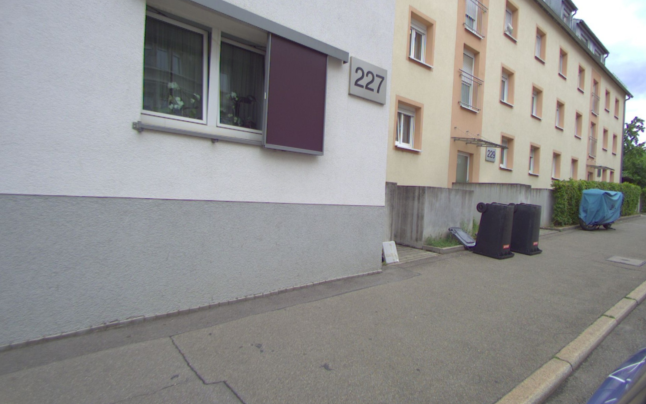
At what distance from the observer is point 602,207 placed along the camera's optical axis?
39.2 feet

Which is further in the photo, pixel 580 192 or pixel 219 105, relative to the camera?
pixel 580 192

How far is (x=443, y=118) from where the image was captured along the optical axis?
11945mm

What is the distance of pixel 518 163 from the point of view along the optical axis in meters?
15.7

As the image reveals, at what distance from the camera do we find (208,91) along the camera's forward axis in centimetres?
410

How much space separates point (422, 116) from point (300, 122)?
7682mm

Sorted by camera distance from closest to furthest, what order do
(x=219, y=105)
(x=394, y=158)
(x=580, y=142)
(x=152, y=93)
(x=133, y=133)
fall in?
(x=133, y=133) → (x=152, y=93) → (x=219, y=105) → (x=394, y=158) → (x=580, y=142)

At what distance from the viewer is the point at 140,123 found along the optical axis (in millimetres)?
3376

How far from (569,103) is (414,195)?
17.0 m

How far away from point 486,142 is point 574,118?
11.6m

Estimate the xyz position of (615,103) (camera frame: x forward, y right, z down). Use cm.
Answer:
(2556, 2054, -662)

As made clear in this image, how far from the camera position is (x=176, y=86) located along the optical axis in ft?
12.9

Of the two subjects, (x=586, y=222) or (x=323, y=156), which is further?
(x=586, y=222)

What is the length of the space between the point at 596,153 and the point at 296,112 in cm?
2614

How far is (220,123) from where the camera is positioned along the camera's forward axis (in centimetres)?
415

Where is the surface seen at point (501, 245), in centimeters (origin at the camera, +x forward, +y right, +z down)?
(709, 344, 81)

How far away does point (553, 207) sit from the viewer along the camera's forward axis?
12162 millimetres

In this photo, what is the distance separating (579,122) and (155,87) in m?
24.7

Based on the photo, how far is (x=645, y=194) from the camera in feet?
72.1

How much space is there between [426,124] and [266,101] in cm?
826

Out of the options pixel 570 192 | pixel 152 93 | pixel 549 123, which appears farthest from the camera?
pixel 549 123

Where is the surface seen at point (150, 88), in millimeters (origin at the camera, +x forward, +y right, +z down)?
(4027, -1900, -1203)

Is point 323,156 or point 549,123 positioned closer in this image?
point 323,156
